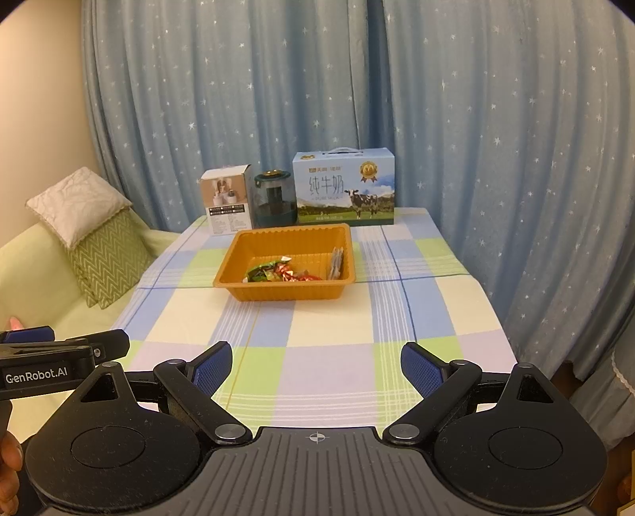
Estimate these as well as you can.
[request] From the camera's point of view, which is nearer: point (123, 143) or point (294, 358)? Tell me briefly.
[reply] Point (294, 358) is closer to the camera.
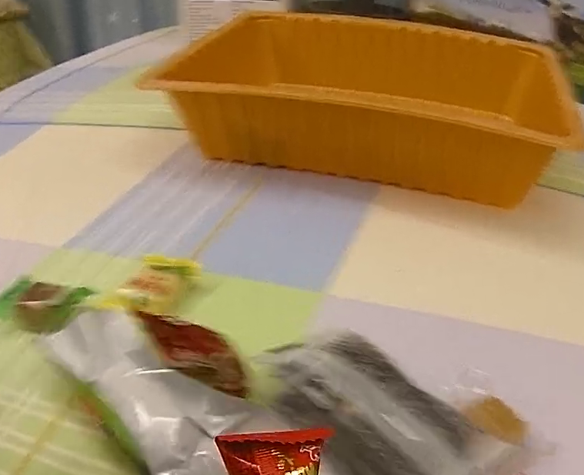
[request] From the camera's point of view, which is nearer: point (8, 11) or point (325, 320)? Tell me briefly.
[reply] Point (325, 320) is closer to the camera.
